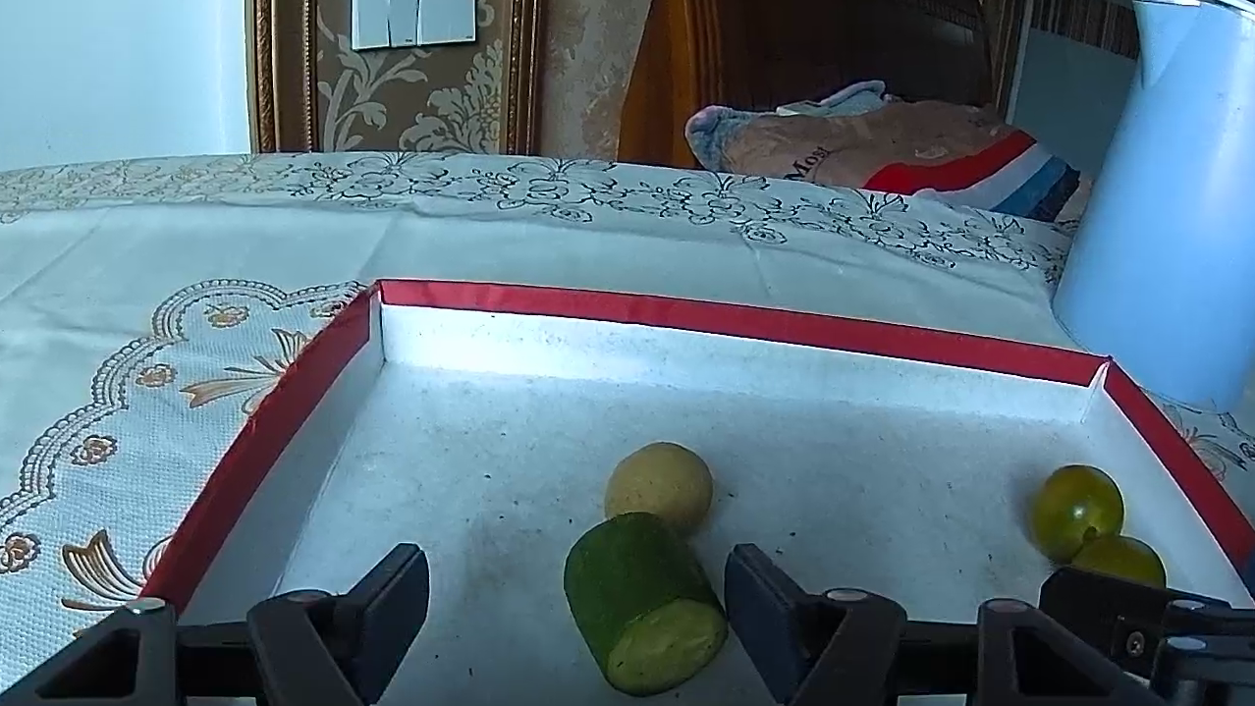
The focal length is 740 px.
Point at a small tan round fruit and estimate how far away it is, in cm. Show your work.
Location: (664, 480)
Opposite edges: (612, 474), (712, 495)
Apparent size = √((712 − 612)² + (495 − 474)²) = 102 px
Real size ≈ 2.9 cm
Depth = focal length × real size ÷ apparent size = 740 × 2.9 ÷ 102 = 21.0 cm
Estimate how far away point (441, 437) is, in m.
0.243
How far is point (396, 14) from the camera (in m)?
0.786
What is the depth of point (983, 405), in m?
0.273
